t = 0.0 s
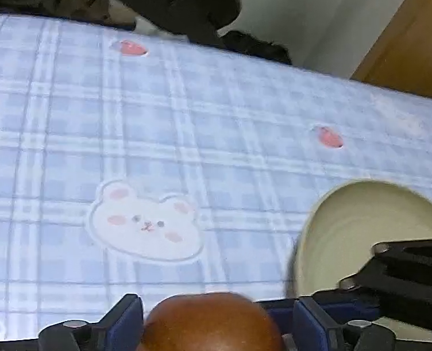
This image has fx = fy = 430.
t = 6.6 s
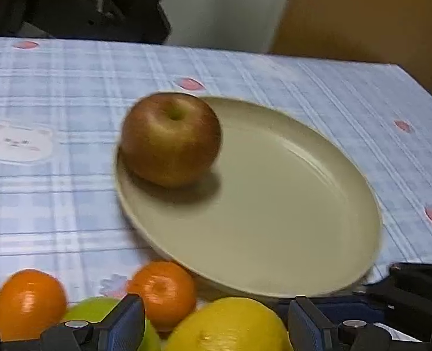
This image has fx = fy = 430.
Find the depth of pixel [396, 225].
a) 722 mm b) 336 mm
b) 336 mm
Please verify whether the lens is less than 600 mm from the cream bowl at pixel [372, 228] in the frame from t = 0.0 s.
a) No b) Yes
b) Yes
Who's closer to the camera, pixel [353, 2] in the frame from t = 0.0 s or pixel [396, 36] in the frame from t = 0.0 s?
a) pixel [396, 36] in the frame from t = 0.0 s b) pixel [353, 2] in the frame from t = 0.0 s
a) pixel [396, 36] in the frame from t = 0.0 s
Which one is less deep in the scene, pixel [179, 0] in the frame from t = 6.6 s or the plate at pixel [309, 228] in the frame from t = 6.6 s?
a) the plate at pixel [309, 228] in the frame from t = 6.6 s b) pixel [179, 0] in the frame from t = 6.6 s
a) the plate at pixel [309, 228] in the frame from t = 6.6 s
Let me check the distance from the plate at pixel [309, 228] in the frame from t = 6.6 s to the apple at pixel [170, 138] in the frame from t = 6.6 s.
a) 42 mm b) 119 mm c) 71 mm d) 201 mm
b) 119 mm
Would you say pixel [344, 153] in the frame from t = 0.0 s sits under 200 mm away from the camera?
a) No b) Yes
a) No
